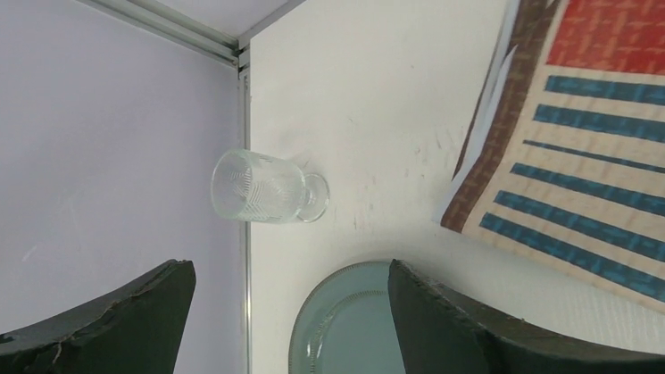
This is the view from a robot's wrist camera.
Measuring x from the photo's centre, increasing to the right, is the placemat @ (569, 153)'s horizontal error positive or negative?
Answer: Positive
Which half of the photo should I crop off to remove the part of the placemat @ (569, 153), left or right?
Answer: Right
